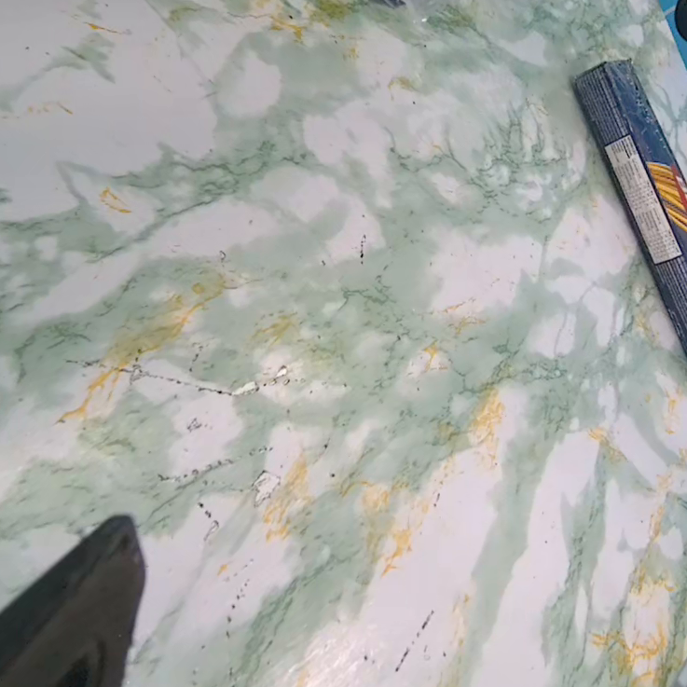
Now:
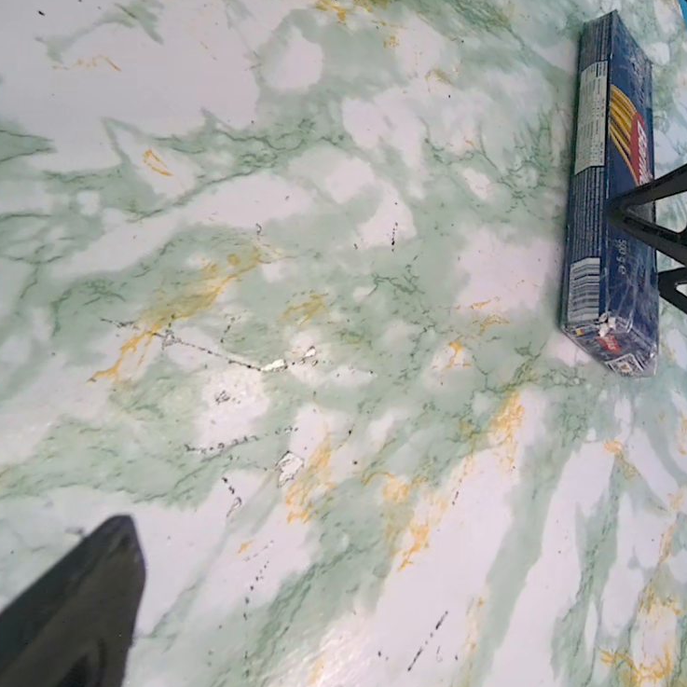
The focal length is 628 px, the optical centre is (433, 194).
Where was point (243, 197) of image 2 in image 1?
[205, 226]
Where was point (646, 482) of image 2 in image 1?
[633, 465]
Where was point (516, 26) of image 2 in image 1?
[481, 24]
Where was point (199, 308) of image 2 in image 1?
[166, 339]
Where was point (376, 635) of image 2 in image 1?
[361, 640]
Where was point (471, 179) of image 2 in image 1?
[440, 183]
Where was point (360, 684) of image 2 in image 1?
out of view
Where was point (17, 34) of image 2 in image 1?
out of view
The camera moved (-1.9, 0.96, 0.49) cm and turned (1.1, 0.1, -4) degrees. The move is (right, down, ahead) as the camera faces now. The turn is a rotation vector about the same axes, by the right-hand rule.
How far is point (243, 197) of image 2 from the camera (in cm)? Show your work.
Same point in image 1: (205, 226)
Lens distortion: small
With the camera's turn undone = (205, 226) rotated by (-1.1, -0.1, 4) degrees = (201, 222)
Shift in x = 201 - 243 = -42 px
Pixels from centre = 201 - 433 = -232 px
Depth = (focal length * move right - pixels from centre * move ahead) / shift = (628 * (-1.9) - (-232) * 0.49) / (-42) = (-1193.2 - (-113.68)) / (-42) = -1079.52 / (-42) = 25.7 cm
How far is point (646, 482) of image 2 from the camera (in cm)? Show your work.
Same point in image 1: (633, 465)
Lens distortion: small, but non-square pixels can throw off triangulation
Depth ~ 41.0 cm
